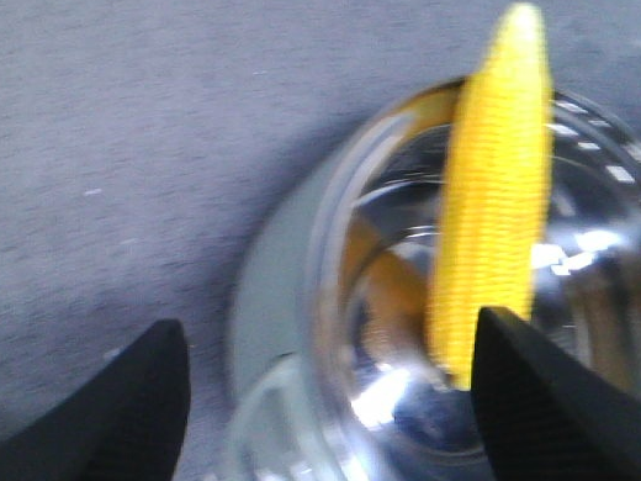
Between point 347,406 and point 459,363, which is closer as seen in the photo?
point 347,406

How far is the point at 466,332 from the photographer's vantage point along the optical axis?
28.8 cm

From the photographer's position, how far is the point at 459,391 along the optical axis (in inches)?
13.96

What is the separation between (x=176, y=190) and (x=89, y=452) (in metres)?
0.307

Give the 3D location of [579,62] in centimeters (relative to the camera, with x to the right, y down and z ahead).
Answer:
(23.3, -16.0, 53.8)

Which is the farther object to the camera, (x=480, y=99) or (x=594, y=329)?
(x=594, y=329)

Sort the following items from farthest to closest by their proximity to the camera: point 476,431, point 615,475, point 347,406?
point 476,431 → point 347,406 → point 615,475

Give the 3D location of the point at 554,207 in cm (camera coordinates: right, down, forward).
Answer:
(14.0, -2.0, 36.5)

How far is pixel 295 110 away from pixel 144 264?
14.9 centimetres

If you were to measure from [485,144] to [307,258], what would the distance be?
0.305 ft

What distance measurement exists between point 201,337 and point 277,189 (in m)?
0.106

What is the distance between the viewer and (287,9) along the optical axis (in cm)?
44.4

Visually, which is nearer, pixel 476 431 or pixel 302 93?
pixel 476 431

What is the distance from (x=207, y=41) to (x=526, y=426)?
37.2 centimetres

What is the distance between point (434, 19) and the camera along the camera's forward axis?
493 millimetres

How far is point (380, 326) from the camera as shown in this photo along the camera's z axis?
35.0 cm

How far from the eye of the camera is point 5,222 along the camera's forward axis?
33.2 cm

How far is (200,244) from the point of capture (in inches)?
14.40

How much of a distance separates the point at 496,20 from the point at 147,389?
0.505 metres

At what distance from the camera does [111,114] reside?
371mm

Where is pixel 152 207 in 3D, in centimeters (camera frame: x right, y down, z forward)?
(-10.0, -2.0, 36.3)

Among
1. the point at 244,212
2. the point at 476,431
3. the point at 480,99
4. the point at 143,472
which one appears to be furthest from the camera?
the point at 244,212

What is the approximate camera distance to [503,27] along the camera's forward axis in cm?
27.5
